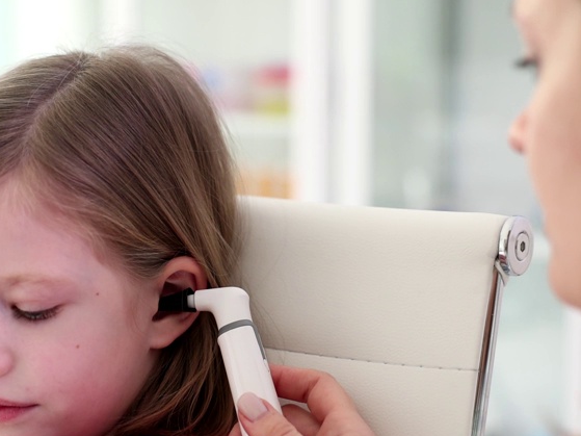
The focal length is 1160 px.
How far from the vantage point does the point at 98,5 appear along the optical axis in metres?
2.91

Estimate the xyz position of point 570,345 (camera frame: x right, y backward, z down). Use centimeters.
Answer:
(53, -224, 24)

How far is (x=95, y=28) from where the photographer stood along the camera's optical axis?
9.48 feet

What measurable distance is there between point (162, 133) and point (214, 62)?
6.11 feet

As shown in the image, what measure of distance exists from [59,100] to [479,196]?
1626 mm

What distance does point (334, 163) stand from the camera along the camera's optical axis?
248 centimetres

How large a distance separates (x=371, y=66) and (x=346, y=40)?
8 centimetres

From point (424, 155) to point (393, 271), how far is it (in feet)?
5.20

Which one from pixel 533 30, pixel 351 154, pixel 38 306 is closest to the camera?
pixel 533 30

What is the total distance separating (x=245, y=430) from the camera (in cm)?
85

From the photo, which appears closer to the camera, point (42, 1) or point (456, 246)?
point (456, 246)

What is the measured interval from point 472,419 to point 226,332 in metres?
0.21

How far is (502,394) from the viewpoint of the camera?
2509 mm

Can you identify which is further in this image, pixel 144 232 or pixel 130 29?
pixel 130 29

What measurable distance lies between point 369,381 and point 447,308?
0.09 metres

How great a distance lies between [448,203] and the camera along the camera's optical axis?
2.52 meters

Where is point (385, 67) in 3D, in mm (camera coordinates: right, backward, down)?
(198, -2473, -317)

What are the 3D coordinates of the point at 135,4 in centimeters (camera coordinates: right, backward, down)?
(-36, -273, -50)

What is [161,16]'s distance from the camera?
279cm

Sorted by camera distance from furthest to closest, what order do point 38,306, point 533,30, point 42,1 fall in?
1. point 42,1
2. point 38,306
3. point 533,30

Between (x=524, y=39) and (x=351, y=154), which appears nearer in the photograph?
(x=524, y=39)

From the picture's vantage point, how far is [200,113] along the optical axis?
3.35ft

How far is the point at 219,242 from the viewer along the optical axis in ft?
3.28
